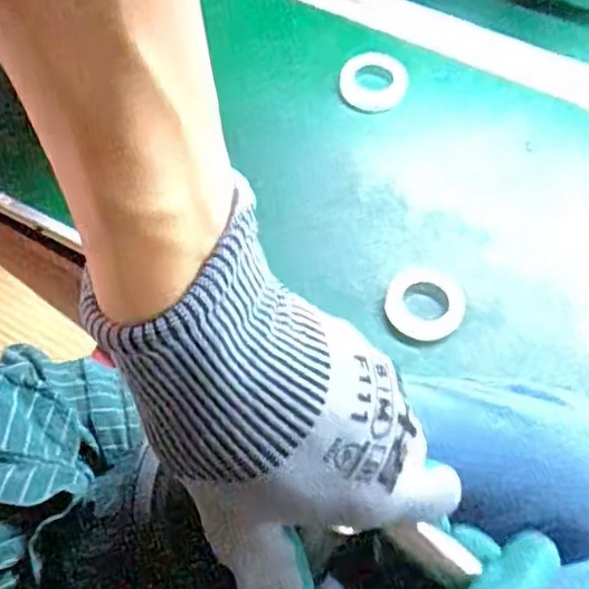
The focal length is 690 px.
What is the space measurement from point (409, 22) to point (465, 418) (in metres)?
0.490

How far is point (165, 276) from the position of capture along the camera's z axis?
7.03 inches

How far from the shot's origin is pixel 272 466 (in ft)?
0.690

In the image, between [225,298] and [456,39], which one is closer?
[225,298]

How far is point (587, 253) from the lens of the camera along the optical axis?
595 mm

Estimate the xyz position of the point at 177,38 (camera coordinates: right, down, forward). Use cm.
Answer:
(-3.0, -6.4, 17.6)

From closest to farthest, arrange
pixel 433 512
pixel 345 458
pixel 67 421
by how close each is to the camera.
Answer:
pixel 345 458
pixel 433 512
pixel 67 421

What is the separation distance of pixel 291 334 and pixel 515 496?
211 mm

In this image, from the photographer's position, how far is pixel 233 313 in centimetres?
19.8

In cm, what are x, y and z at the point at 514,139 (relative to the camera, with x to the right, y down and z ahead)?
(19.7, -13.9, 63.6)

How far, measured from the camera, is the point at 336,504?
222mm

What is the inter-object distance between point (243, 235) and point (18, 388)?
0.256 m

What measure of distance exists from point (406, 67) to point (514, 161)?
13.6 centimetres

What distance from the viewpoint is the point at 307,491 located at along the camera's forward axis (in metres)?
0.217

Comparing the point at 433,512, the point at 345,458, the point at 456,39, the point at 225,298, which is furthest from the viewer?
the point at 456,39

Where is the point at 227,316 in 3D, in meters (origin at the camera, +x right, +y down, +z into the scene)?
(-0.019, 0.007, 0.195)

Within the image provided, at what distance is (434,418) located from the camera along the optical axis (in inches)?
15.12

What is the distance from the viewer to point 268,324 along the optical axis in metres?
0.213

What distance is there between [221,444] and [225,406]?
14mm

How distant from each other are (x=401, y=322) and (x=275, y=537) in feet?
1.059

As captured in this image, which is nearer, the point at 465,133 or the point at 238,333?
the point at 238,333

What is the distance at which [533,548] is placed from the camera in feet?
0.894

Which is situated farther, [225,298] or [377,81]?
[377,81]
